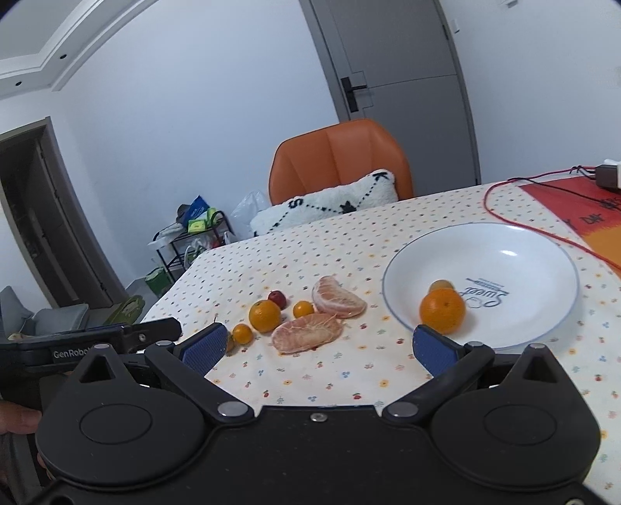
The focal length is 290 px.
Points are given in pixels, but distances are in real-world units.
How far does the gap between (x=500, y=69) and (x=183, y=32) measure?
2.059 meters

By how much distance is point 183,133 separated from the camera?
1.858 metres

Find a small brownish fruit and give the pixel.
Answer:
[441,286]

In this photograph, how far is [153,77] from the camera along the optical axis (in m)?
1.631

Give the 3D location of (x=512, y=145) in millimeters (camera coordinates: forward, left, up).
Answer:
(1186, -1008, 583)

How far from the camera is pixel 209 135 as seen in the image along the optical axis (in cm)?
186.1

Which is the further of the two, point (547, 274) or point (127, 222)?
point (127, 222)

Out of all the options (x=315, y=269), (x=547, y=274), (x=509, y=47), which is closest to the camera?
(x=547, y=274)

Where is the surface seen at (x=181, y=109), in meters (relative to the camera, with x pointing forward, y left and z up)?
(1.766, 1.018, 1.088)

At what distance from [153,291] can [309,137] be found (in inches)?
74.91

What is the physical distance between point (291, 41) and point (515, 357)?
80.04 inches

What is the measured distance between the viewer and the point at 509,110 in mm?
1084

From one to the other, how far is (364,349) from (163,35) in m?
2.443

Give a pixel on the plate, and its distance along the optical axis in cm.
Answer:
(543, 249), 25.5 cm

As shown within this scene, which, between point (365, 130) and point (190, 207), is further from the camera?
point (190, 207)

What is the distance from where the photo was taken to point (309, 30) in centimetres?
144.3

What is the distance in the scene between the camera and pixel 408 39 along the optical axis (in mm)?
1405

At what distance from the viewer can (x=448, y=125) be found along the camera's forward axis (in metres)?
1.667

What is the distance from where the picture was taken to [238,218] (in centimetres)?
186.7
